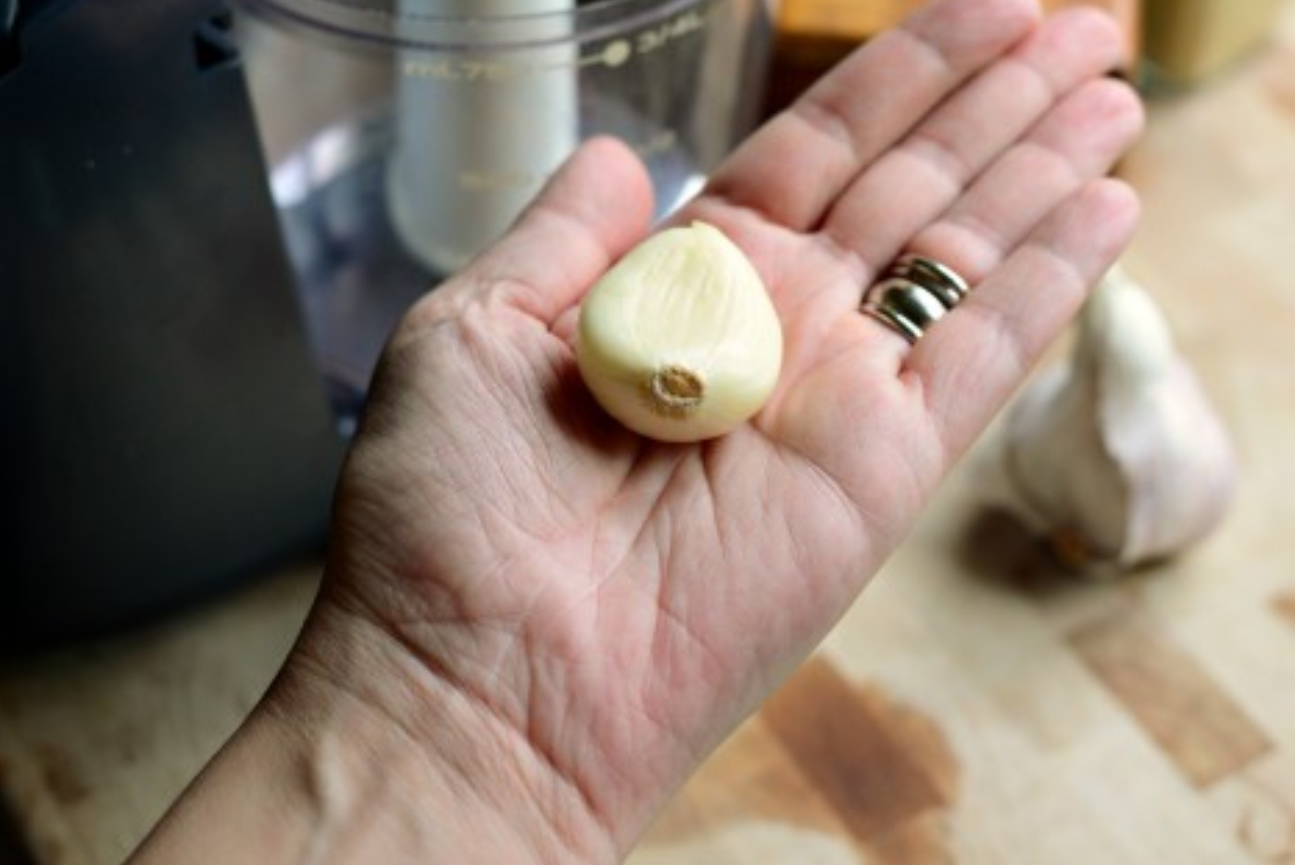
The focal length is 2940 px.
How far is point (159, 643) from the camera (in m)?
0.542
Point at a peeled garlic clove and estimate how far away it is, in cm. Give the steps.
Pixel: (682, 337)
Edges: (665, 440), (698, 223)
Apparent size = √((698 − 665)² + (440 − 223)²) = 219 px
Real size ≈ 3.6 cm
Depth = focal length × real size ÷ apparent size = 2940 × 3.6 ÷ 219 = 48.3 cm
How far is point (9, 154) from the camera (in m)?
0.463
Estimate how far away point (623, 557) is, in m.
0.481
